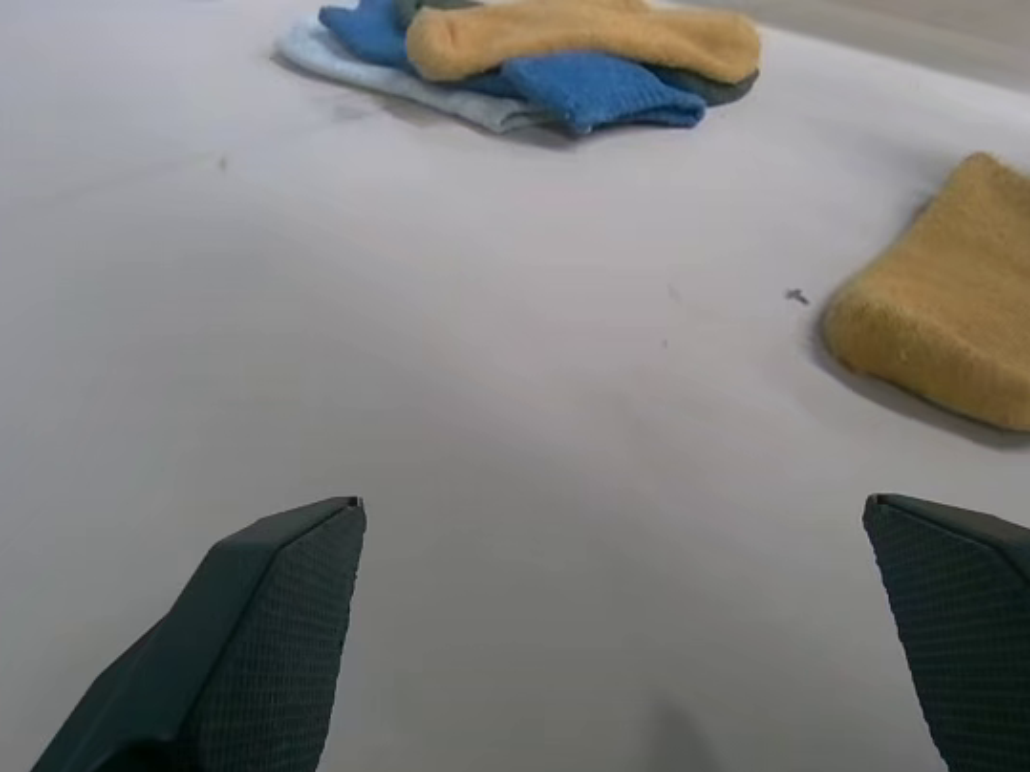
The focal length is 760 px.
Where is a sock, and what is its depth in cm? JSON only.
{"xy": [453, 42], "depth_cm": 34.4}
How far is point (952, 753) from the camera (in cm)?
8.3
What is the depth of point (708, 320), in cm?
23.7
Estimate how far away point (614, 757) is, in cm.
12.6
